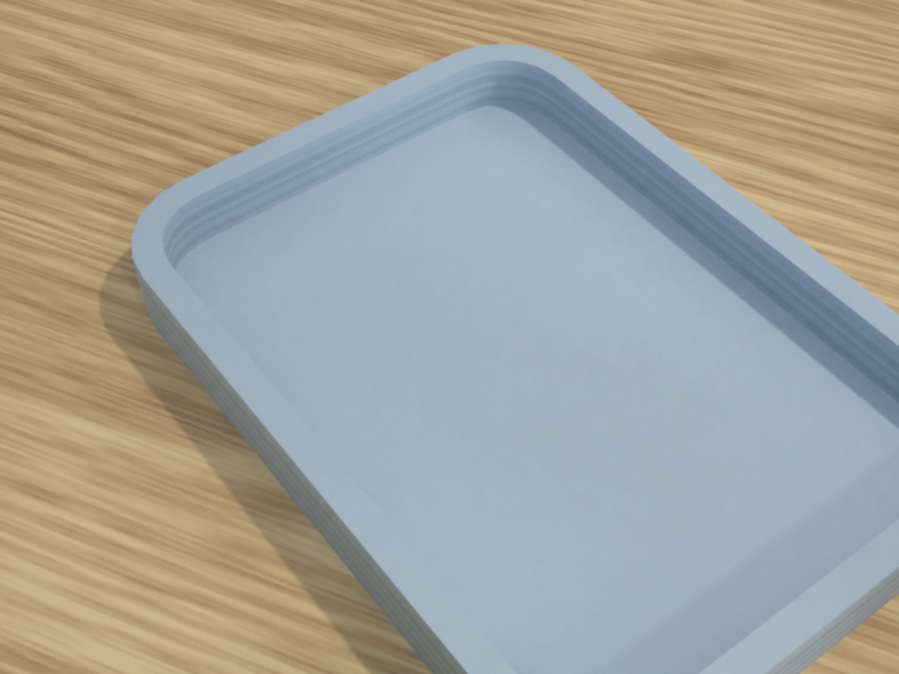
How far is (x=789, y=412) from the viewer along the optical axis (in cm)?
29.9

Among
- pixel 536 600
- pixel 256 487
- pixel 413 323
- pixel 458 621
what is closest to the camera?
pixel 458 621

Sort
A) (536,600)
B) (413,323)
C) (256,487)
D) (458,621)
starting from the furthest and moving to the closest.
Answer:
(413,323), (256,487), (536,600), (458,621)

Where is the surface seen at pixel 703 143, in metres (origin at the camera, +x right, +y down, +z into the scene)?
(0.071, -0.054, 0.363)

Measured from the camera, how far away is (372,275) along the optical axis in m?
0.33

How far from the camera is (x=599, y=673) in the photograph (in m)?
0.26

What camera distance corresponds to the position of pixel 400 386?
0.995 feet

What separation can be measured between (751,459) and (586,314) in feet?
0.18

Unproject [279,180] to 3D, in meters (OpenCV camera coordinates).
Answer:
(-0.044, -0.041, 0.338)

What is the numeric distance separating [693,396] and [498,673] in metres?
0.09

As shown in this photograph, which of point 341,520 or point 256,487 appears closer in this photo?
point 341,520

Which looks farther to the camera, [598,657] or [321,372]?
[321,372]

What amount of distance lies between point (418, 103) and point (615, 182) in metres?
0.06

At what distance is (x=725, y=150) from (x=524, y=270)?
0.08 meters

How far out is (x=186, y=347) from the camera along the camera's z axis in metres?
0.30

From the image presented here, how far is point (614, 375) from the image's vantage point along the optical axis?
1.002 feet

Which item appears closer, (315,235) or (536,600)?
(536,600)

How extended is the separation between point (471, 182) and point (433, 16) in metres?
0.08

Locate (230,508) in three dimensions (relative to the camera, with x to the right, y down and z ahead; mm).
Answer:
(-48, 38, 285)

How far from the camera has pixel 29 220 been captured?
0.34 metres

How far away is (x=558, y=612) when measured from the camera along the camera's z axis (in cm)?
26.5

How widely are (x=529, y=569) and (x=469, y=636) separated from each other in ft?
0.10

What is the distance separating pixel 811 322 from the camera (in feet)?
1.03
